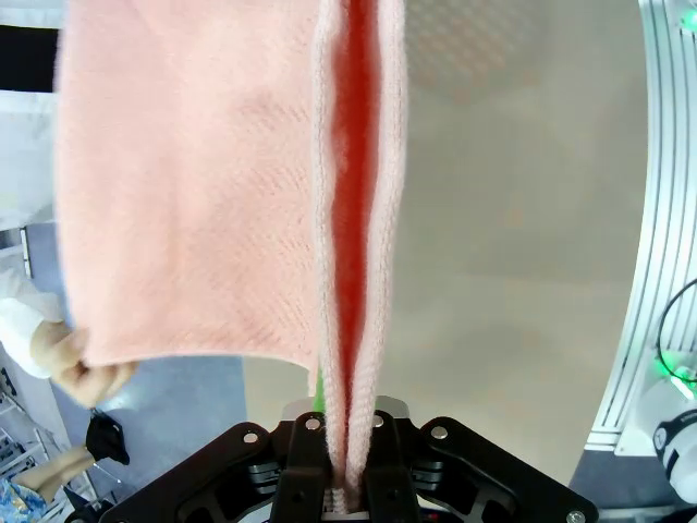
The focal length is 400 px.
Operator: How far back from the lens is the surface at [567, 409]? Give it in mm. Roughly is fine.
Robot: 507
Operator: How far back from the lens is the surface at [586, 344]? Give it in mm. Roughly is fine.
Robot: 480
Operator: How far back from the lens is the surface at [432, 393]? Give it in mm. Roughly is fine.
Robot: 569
